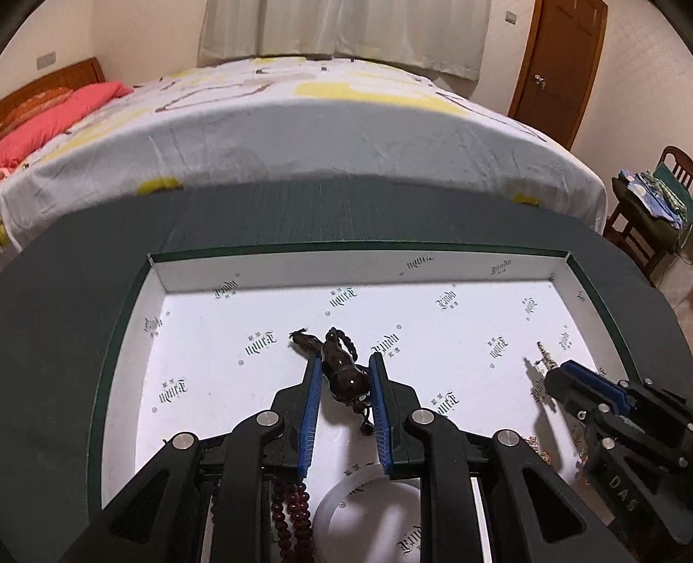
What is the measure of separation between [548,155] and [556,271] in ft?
0.935

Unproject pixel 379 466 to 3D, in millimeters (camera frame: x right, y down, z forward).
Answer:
(15, 84, 108)

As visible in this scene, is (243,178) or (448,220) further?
(243,178)

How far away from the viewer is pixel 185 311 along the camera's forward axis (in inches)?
6.33

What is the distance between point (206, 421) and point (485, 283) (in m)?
0.210

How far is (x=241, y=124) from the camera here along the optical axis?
11.88 inches

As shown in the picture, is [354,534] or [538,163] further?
[538,163]

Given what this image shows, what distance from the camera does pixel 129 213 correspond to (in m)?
0.265

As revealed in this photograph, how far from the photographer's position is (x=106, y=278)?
186 millimetres

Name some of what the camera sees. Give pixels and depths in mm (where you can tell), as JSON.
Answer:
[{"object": "shallow white box", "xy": [356, 263], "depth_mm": 177}, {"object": "bed", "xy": [296, 125], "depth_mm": 311}, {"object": "wooden chair", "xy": [652, 226]}, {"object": "dark beaded pendant bracelet", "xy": [342, 368]}]

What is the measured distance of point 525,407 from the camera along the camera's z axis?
0.443 feet

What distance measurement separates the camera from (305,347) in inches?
5.86

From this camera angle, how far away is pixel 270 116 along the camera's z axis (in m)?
0.302

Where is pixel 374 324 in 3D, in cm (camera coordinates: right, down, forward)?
(1.7, 2.6, 16.9)

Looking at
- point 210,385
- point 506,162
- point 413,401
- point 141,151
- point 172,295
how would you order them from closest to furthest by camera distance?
point 413,401
point 210,385
point 172,295
point 141,151
point 506,162

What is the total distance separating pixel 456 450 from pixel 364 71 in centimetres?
99.6

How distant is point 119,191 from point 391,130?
0.402 meters

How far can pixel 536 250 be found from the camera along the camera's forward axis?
0.190 m
